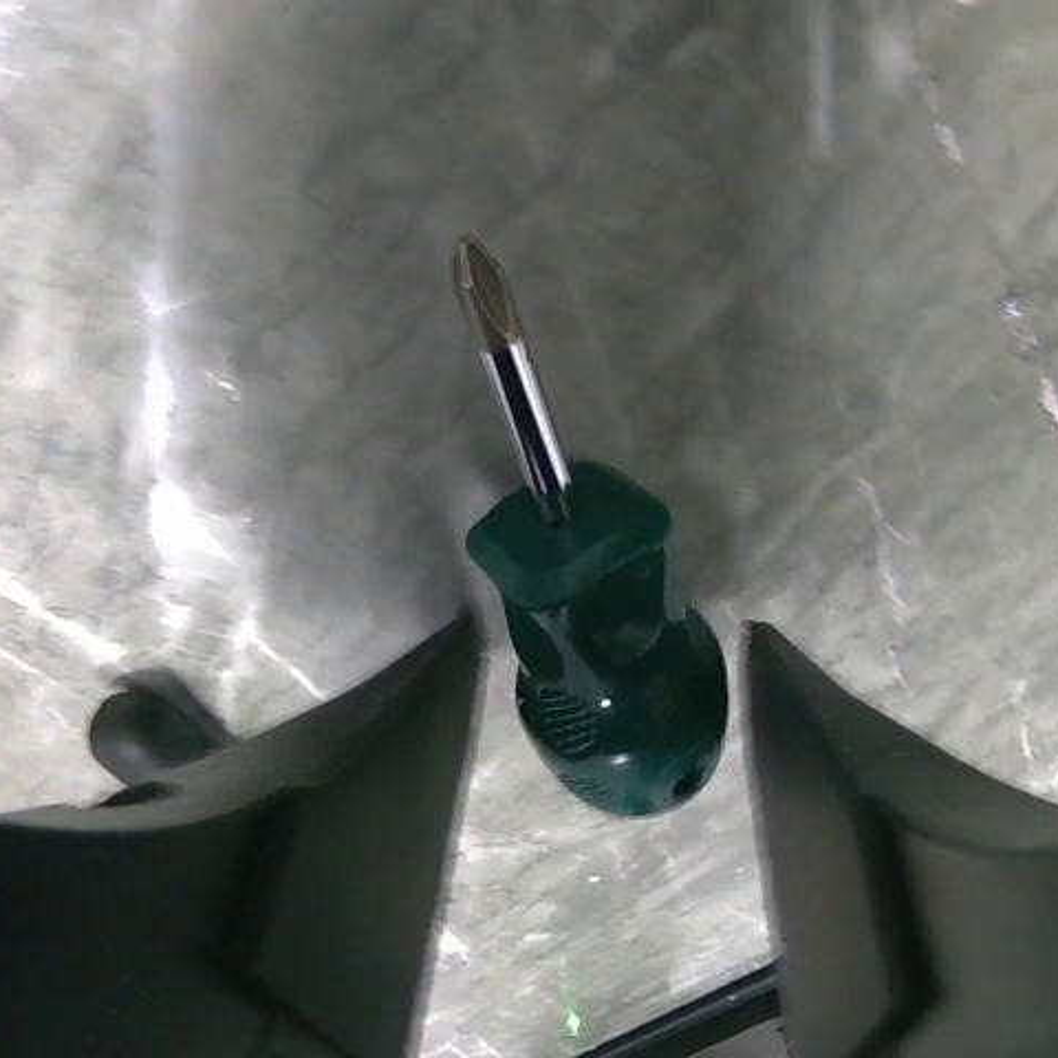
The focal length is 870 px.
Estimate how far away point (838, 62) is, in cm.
9.8
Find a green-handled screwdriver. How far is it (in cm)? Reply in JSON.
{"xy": [624, 684], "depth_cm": 12.8}
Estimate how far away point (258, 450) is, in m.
0.116
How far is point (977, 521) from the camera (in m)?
0.161
